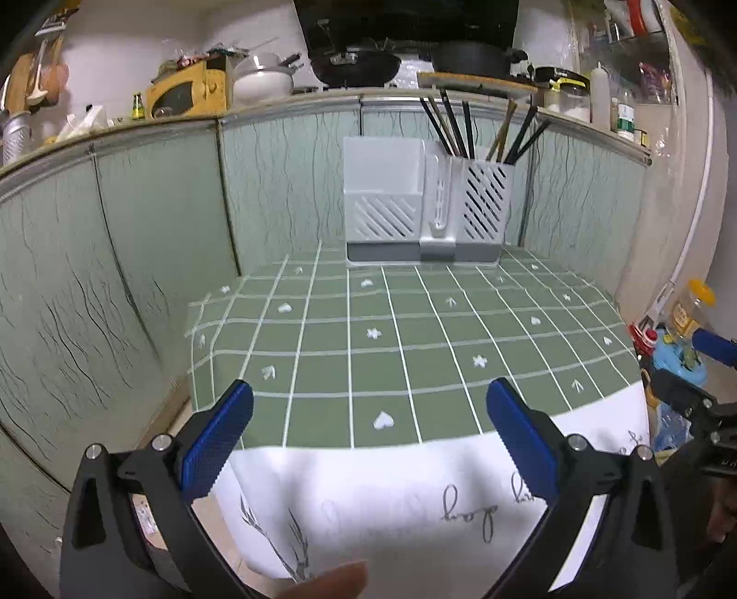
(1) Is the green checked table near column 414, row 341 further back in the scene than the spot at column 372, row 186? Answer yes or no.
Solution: No.
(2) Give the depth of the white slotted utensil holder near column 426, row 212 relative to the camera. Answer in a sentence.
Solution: The camera sees the white slotted utensil holder near column 426, row 212 at a depth of 37 cm.
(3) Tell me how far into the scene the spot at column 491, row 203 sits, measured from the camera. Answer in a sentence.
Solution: The spot at column 491, row 203 lies at roughly 36 cm from the camera.
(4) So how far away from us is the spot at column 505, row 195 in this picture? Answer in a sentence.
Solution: Relative to the camera, the spot at column 505, row 195 sits at a depth of 35 cm.
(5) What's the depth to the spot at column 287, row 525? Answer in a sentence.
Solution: The spot at column 287, row 525 lies at roughly 14 cm from the camera.
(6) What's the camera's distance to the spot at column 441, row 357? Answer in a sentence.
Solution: The photo places the spot at column 441, row 357 at a depth of 25 cm.
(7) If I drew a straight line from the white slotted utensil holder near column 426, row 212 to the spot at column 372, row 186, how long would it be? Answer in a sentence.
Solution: Between the white slotted utensil holder near column 426, row 212 and the spot at column 372, row 186, the distance is 8 cm.
